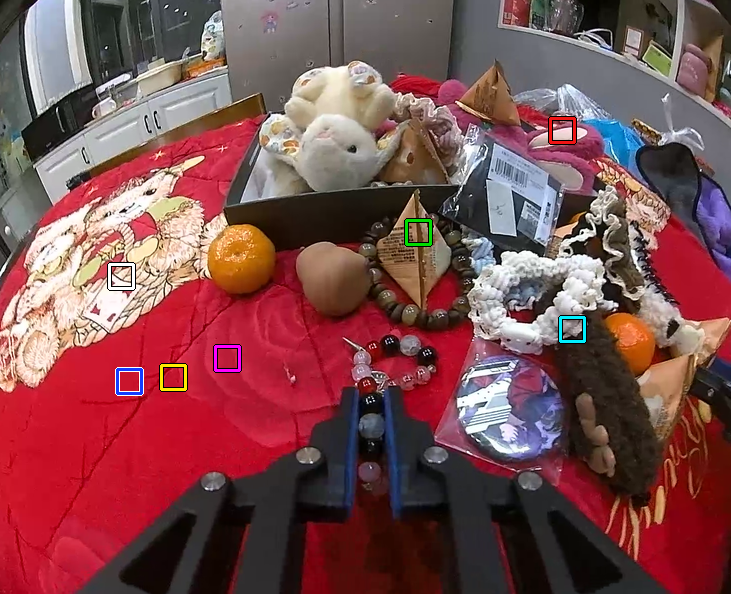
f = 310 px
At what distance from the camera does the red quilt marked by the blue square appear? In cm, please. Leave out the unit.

13.0

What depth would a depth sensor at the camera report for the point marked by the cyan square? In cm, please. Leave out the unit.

11.5

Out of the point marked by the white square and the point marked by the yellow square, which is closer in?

point marked by the yellow square

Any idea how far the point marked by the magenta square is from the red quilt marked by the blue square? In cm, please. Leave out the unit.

6.6

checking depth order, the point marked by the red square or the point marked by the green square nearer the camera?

point marked by the green square

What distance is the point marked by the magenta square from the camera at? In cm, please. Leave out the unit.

14.2

